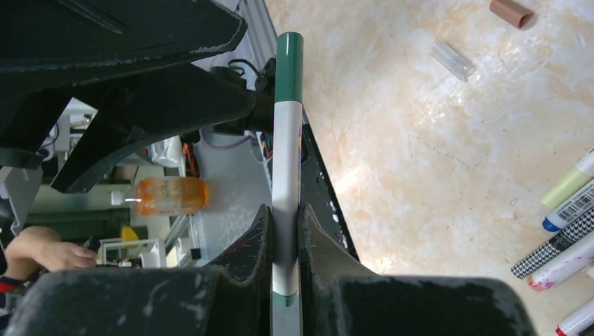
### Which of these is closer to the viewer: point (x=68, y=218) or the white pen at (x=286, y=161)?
white pen at (x=286, y=161)

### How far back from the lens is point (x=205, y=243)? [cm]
76

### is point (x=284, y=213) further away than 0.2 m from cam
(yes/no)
No.

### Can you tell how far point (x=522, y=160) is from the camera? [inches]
9

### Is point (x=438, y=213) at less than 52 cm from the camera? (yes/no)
Yes.

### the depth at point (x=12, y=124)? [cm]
15

